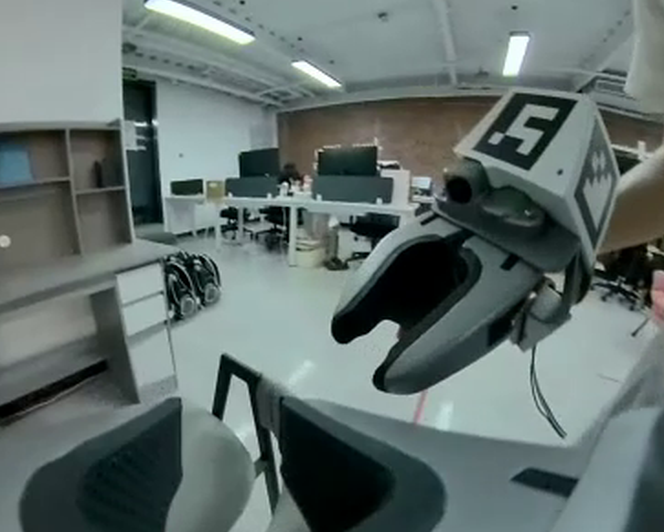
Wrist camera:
Depth reading at point (x=44, y=326)? (Unit: m) Format: JSON
Answer: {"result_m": 0.74}
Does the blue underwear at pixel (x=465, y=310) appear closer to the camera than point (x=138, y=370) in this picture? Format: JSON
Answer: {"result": null}
Where in the image can you see a desk? Format: JSON
Answer: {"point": [39, 284]}
